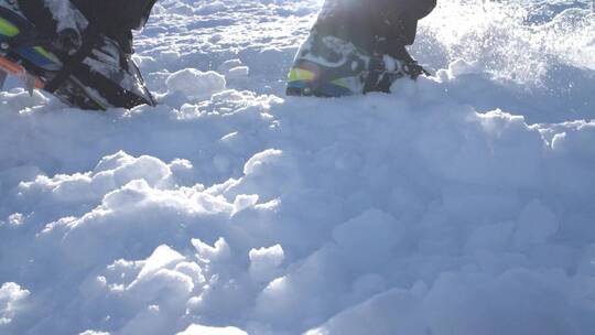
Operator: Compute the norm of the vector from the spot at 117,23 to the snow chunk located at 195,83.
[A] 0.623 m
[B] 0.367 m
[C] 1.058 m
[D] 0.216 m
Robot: D
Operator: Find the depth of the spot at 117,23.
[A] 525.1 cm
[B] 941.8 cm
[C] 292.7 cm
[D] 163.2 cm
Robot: D
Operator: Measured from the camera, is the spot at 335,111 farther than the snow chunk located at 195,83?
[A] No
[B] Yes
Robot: A
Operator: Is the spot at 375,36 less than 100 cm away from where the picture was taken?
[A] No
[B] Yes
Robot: A
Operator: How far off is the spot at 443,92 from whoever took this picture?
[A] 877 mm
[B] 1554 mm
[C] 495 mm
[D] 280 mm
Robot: B
